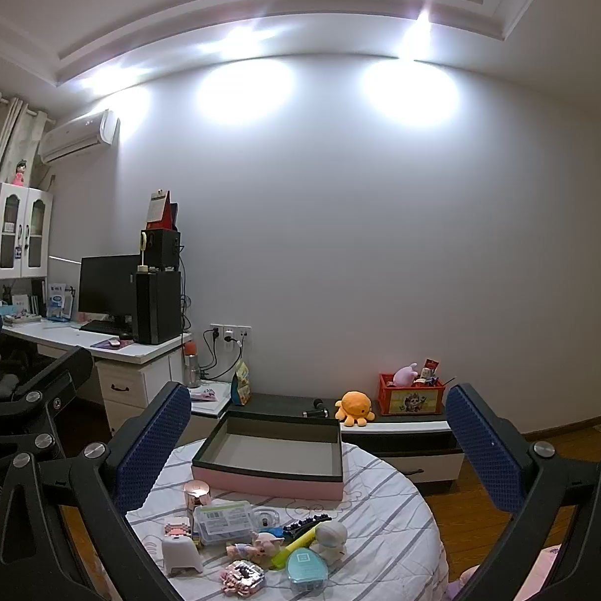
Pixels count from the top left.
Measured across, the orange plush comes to 7 inches.
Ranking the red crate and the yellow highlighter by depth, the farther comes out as the red crate.
